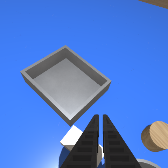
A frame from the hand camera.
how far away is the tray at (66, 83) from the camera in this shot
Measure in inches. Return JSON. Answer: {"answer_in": 12.6}
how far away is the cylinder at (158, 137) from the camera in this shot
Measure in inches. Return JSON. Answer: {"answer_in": 9.1}
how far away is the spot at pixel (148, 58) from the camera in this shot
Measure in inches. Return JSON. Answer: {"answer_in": 15.2}
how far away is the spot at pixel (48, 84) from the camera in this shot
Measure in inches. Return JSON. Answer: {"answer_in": 12.5}
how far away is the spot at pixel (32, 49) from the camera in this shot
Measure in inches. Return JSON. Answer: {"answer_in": 14.7}
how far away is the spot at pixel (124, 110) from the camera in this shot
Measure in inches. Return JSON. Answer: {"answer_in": 11.7}
